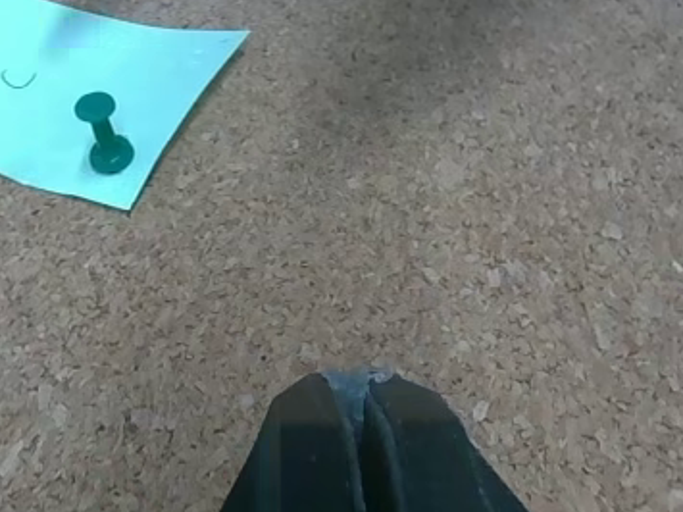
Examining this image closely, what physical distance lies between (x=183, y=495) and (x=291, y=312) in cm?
3.3

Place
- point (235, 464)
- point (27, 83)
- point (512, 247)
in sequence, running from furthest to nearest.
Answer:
point (27, 83)
point (512, 247)
point (235, 464)

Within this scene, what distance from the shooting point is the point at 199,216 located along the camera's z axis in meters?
0.128

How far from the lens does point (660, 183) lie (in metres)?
0.134

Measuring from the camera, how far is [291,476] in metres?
0.074

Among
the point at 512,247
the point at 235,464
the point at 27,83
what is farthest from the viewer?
the point at 27,83

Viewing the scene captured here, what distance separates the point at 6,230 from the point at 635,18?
132 millimetres

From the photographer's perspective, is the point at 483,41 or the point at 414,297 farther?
the point at 483,41

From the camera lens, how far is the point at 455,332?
11.3 cm

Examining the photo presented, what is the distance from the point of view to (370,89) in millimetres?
150

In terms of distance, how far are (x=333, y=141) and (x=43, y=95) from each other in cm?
5.9

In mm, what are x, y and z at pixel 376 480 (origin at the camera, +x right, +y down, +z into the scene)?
(4, 23, 77)

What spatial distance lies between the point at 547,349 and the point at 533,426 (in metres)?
0.013

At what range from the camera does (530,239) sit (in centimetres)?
12.5

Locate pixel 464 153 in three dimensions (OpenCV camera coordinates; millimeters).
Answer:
(22, -18, 139)

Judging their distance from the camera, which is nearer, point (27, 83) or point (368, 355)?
point (368, 355)

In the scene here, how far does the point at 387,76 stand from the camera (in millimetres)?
154

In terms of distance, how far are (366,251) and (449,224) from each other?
0.015 meters

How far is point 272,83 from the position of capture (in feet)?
0.498

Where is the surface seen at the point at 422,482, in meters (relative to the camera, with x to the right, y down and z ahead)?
(0.008, 0.022, 0.071)

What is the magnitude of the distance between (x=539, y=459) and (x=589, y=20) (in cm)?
10.3

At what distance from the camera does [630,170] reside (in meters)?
0.136
